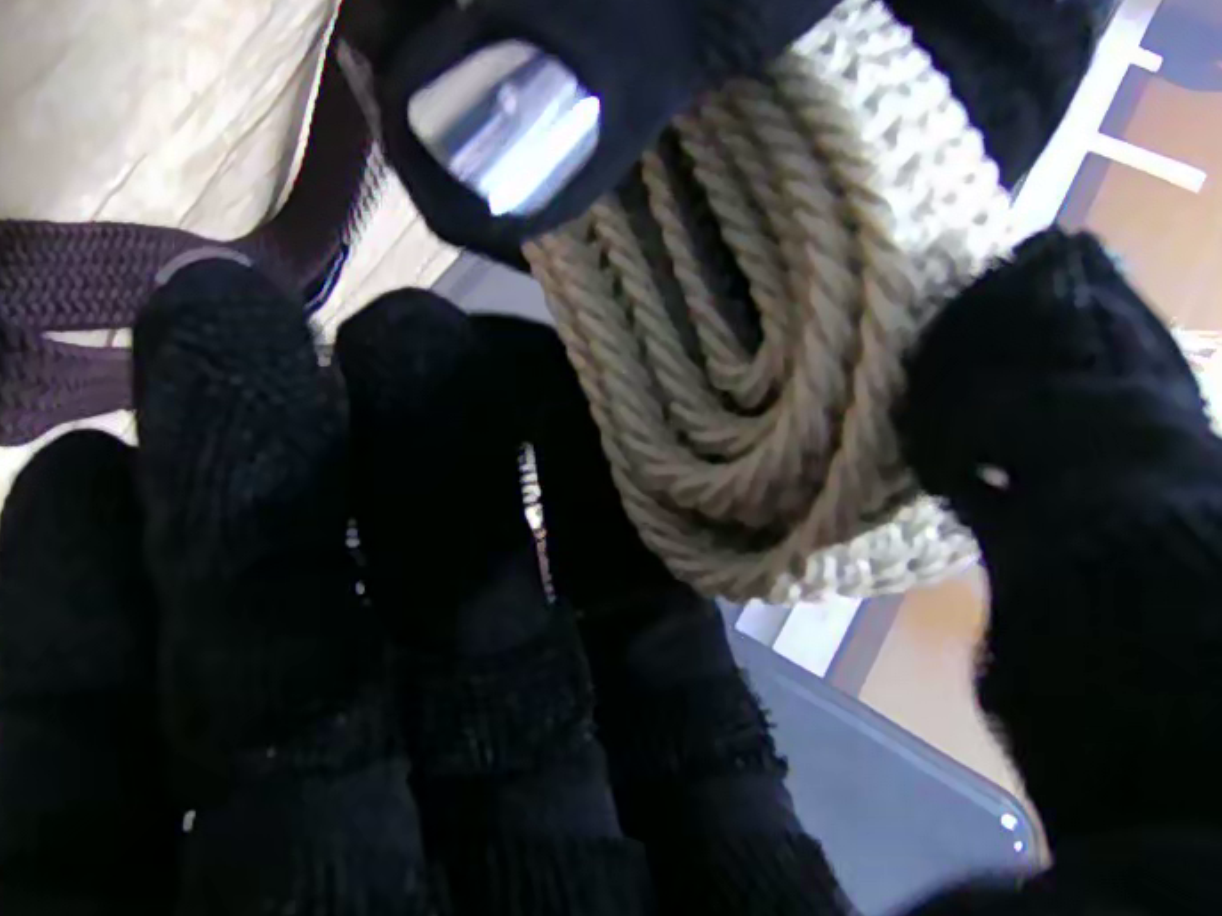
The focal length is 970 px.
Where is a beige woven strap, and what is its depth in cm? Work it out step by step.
Position in the image: (828, 153)
Edges: (593, 406), (1006, 240)
Size in the image = √((1006 - 593)² + (406 - 240)²) = 445 px
Real size ≈ 4.8 cm
Depth = focal length · real size / size in the image = 970 · 4.8 / 445 = 10.5 cm
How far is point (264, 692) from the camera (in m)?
0.08
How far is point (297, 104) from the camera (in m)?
0.34
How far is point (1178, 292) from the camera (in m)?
0.60
